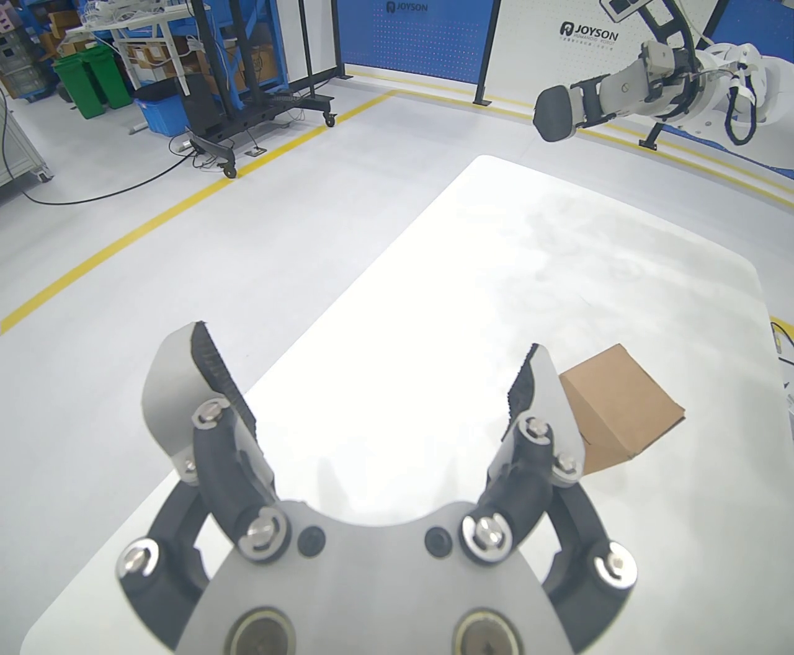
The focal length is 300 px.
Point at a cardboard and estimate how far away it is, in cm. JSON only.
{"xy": [621, 410], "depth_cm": 23.8}
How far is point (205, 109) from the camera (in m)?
1.72
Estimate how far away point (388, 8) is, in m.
2.40
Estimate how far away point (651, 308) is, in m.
0.42
